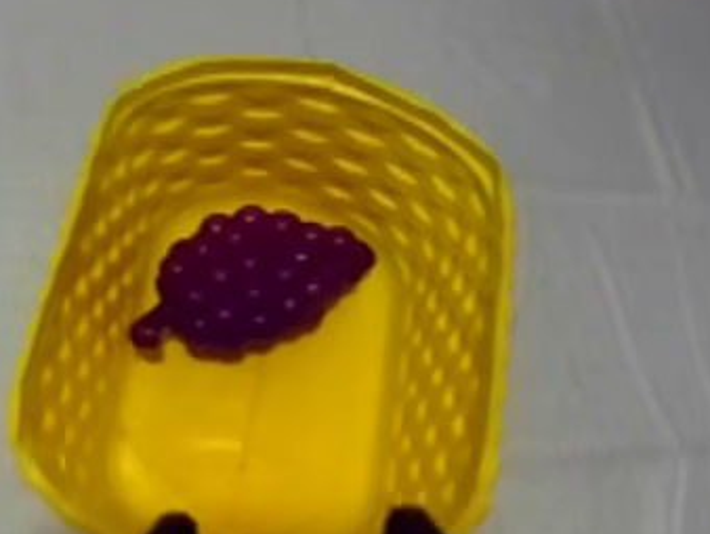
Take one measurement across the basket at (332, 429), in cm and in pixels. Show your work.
Physical size: about 17.2 cm
Edges: (41, 303), (506, 346)
Size in the image = sqrt((506 - 41)^2 + (346 - 303)^2) = 467 px
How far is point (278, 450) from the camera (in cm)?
37.7
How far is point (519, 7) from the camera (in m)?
0.516
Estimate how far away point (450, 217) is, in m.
0.368
